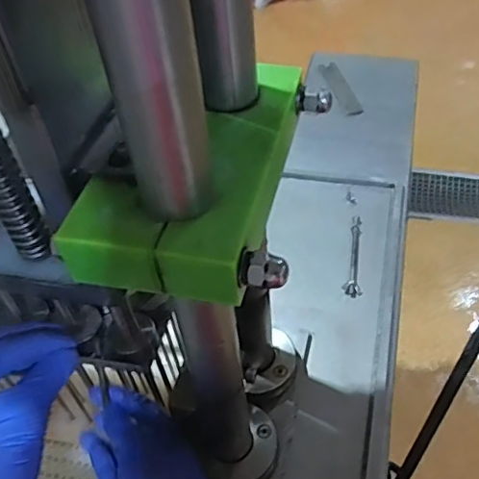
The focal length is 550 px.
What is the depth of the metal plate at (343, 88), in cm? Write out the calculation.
Opposite edges: (326, 65), (356, 115)
Actual span across the line of sight: about 9.5 cm
Apparent span = sqrt((356 - 326)^2 + (115 - 65)^2) = 58 px
Depth = focal length * actual span / apparent span = 550 * 9.5 / 58 = 90.1 cm
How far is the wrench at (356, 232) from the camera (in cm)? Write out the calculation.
Opposite edges: (353, 217), (352, 298)
Actual span across the line of sight: about 9.7 cm
Apparent span = sqrt((353 - 352)^2 + (298 - 217)^2) = 81 px
Depth = focal length * actual span / apparent span = 550 * 9.7 / 81 = 65.9 cm
